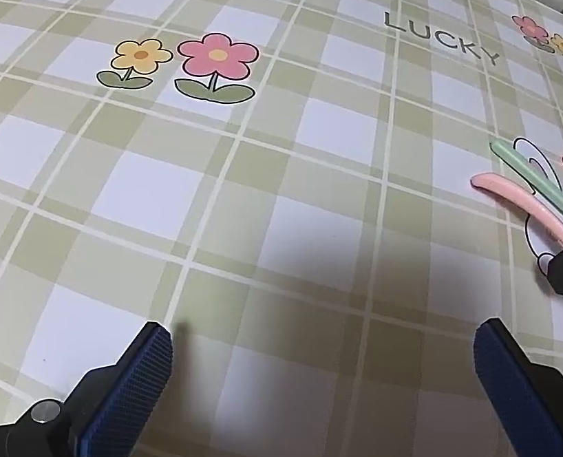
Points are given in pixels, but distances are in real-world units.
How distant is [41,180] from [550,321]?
22.3cm

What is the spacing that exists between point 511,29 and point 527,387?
1.106 ft

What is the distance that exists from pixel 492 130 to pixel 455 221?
7.9 cm

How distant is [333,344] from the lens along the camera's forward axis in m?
0.139

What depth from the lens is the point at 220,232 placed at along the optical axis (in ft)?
0.503

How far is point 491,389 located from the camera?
0.313 feet

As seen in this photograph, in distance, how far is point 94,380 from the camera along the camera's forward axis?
0.087 meters

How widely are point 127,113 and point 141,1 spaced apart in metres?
0.097

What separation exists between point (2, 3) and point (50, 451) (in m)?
0.268

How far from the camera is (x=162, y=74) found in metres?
0.188

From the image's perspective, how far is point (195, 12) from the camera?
0.219 meters

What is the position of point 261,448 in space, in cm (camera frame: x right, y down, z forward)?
(-0.7, 6.8, 11.8)

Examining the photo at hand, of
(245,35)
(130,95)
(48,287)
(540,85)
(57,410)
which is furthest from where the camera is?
(540,85)

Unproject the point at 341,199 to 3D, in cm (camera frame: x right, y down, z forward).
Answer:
(2.4, -1.2, 17.0)

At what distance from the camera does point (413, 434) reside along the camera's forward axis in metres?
0.127

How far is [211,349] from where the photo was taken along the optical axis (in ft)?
0.431

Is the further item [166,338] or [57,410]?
[166,338]

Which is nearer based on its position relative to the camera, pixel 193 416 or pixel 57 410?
pixel 57 410

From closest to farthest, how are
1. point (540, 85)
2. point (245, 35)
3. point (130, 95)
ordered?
point (130, 95)
point (245, 35)
point (540, 85)

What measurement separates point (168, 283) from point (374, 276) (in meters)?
0.075

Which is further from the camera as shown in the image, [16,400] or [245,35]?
[245,35]

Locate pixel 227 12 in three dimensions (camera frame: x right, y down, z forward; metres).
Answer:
(-0.034, -0.126, 0.224)

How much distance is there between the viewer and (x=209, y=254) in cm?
14.8
